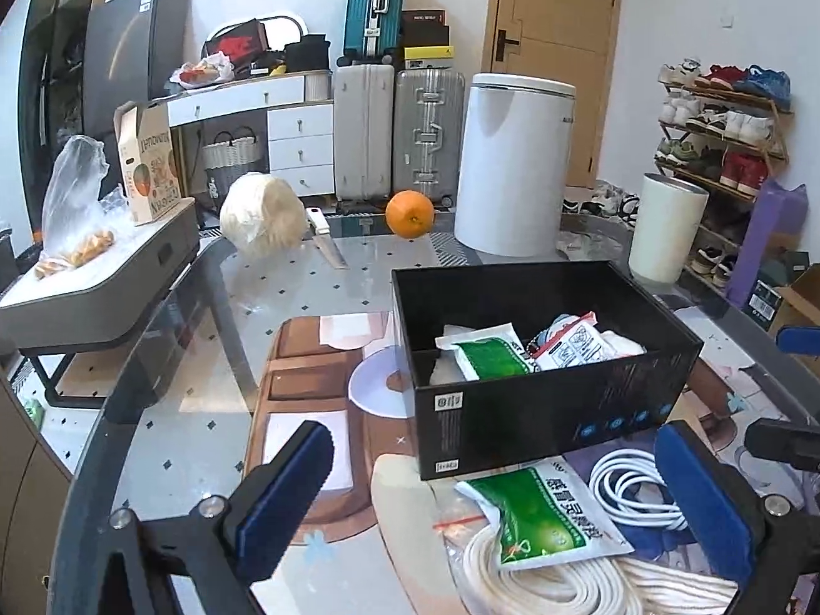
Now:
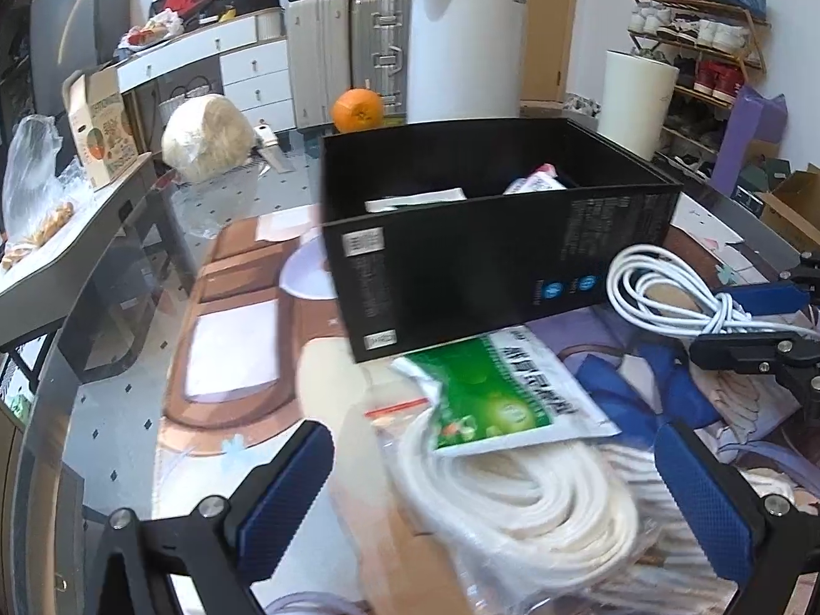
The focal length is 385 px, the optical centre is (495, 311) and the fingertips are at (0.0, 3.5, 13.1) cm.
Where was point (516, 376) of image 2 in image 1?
[559, 505]
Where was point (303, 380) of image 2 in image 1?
[376, 491]
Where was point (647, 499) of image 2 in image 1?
[649, 598]
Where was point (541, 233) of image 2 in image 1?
[585, 393]
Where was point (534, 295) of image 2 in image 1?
[573, 435]
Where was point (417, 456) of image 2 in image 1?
[480, 564]
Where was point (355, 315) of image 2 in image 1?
[432, 448]
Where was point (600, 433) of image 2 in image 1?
[620, 551]
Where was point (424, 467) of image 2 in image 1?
[486, 572]
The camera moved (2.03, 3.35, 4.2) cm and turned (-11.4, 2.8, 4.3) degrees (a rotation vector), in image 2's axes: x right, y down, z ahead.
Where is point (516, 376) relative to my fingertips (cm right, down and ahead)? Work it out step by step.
In image 1: (559, 505)
Lens distortion: too large to triangulate
Depth by eye ≈ 15.0 cm
Right of the camera = (x − centre x) × depth / focal length = (516 − 495) × 15.0 / 385 = 0.8 cm
Down from the camera = (y − centre y) × depth / focal length = (376 − 311) × 15.0 / 385 = 2.5 cm
From the fingertips = (right, down, depth) − fingertips = (0.8, 2.5, 15.0) − (0.0, 3.5, 13.1) = (0.8, -1.0, 1.9) cm
Between the fingers? no
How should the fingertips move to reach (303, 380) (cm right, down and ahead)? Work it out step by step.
In image 1: (376, 491)
Lens distortion: too large to triangulate
Depth by eye ≈ 16.2 cm
Right of the camera ≈ -9.0 cm
Down from the camera ≈ 3.2 cm
From the fingertips = (right, down, depth) − fingertips = (-9.0, 3.2, 16.2) − (0.0, 3.5, 13.1) = (-9.0, -0.3, 3.1) cm
Between the fingers? no
